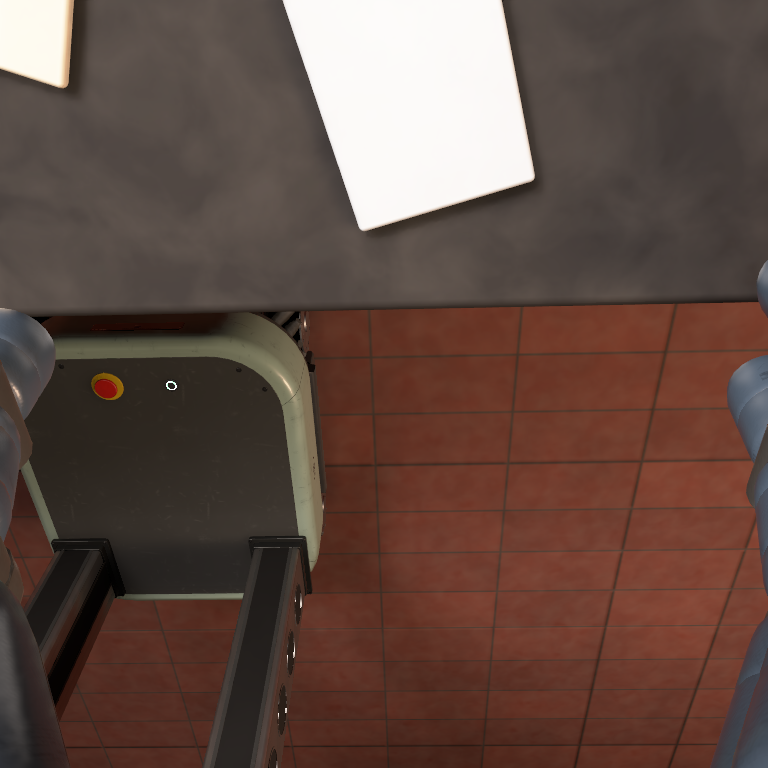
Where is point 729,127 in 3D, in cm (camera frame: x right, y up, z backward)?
(18.2, 13.5, -35.4)

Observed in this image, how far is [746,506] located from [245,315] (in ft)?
3.79

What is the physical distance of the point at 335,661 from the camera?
69.55 inches

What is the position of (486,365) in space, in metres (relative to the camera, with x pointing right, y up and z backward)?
(0.197, 0.036, -1.294)

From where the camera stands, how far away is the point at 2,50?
0.33 metres

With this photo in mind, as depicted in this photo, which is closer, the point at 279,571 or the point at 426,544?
the point at 279,571

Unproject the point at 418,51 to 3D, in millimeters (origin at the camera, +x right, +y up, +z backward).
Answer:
(17, 163, -330)

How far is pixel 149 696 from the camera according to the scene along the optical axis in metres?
1.85

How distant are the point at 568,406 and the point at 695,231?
3.233 ft

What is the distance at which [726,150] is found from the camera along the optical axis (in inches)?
14.18

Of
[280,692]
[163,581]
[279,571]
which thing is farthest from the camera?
[163,581]

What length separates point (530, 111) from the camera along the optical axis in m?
0.35

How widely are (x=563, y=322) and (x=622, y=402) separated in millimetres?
225

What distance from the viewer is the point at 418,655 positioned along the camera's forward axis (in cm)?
175.0

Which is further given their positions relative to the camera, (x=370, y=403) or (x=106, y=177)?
(x=370, y=403)

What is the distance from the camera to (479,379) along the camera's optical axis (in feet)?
4.30

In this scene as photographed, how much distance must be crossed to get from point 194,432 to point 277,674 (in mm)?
383

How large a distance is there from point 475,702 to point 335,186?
180.1 centimetres

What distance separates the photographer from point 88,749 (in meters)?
1.99

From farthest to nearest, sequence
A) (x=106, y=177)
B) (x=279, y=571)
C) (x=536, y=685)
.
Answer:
(x=536, y=685)
(x=279, y=571)
(x=106, y=177)

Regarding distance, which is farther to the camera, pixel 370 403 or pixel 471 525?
pixel 471 525

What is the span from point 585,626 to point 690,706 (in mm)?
471

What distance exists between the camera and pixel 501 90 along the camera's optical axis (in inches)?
13.33
